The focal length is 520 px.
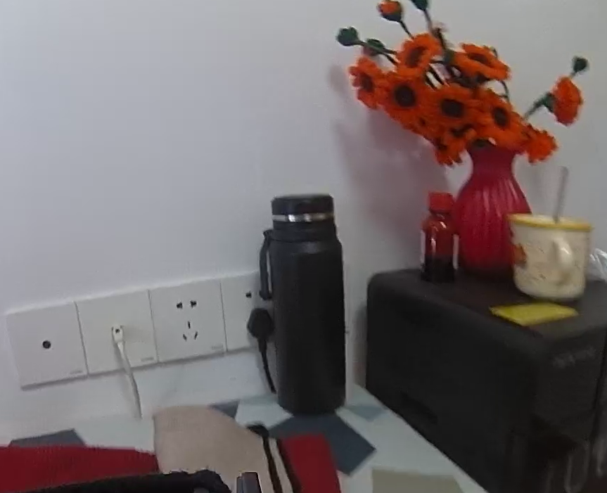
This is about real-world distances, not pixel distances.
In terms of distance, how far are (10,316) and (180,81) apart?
340mm

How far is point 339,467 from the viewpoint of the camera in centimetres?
48.3

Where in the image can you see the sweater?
[54,473]

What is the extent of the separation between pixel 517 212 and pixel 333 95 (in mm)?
271

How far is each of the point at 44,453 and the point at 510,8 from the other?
928 millimetres

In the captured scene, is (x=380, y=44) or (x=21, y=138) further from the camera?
(x=380, y=44)

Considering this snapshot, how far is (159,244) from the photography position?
0.605 meters

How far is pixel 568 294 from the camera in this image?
52.7cm

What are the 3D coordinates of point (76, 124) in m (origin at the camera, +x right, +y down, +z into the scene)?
(-0.250, -0.149, 0.556)

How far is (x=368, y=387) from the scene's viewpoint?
2.207ft

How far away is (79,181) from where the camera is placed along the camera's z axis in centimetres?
56.3

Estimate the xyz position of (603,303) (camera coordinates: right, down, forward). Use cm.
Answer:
(34.1, 4.5, 52.8)

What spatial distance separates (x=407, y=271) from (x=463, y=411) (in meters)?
0.222

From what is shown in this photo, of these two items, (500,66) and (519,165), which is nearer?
(500,66)

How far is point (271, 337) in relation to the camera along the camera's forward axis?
655mm

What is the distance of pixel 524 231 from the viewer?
1.787ft

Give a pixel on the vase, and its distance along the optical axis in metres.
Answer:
(490, 216), 0.617 metres

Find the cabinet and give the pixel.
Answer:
(525, 364)

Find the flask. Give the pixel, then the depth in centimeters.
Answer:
(307, 304), 58.3 centimeters

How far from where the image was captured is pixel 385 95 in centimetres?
59.1

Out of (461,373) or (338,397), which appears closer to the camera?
(461,373)
